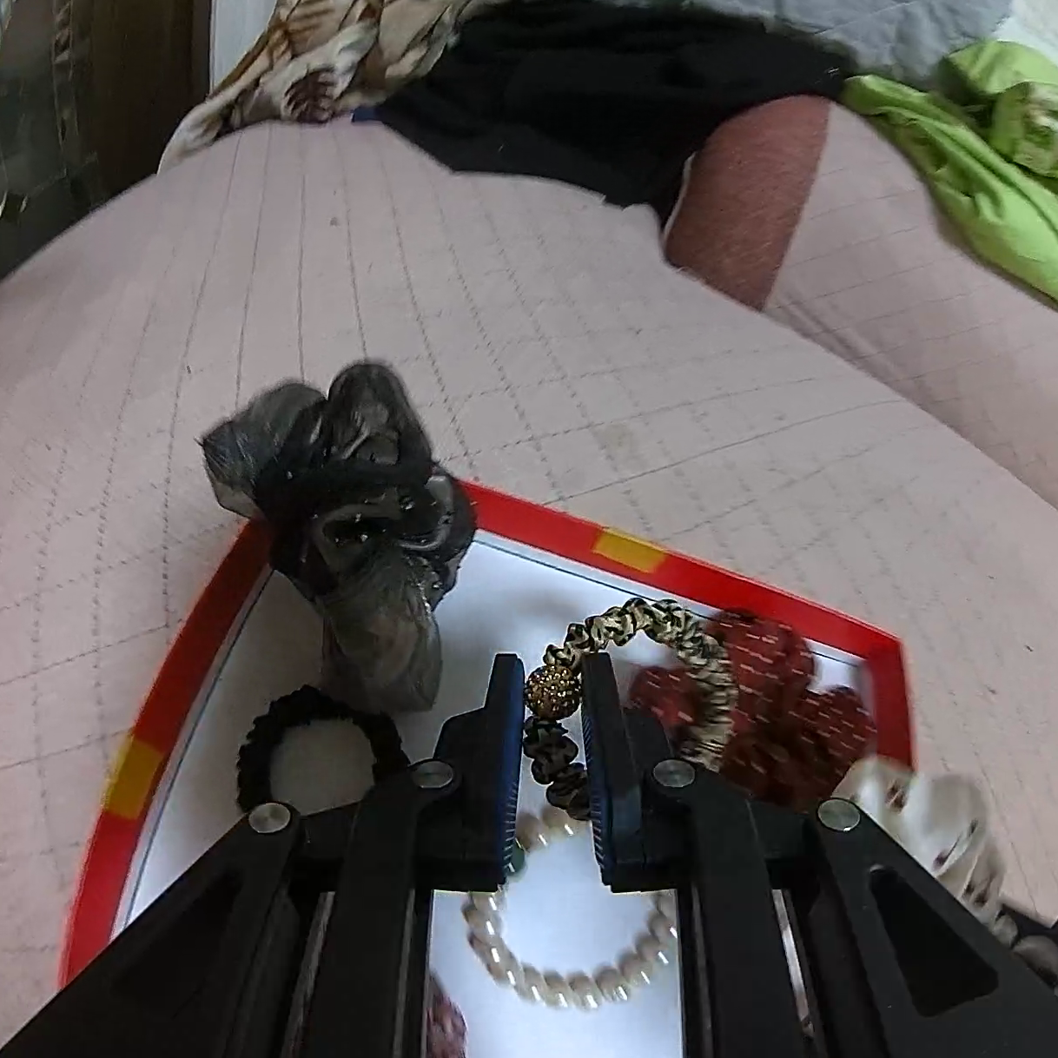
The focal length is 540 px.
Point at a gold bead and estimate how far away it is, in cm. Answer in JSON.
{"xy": [550, 690], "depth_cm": 12.0}
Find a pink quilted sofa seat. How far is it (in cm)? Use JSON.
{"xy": [121, 345], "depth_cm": 22.5}
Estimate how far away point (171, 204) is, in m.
0.32
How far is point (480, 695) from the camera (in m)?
0.17
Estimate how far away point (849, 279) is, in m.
0.38
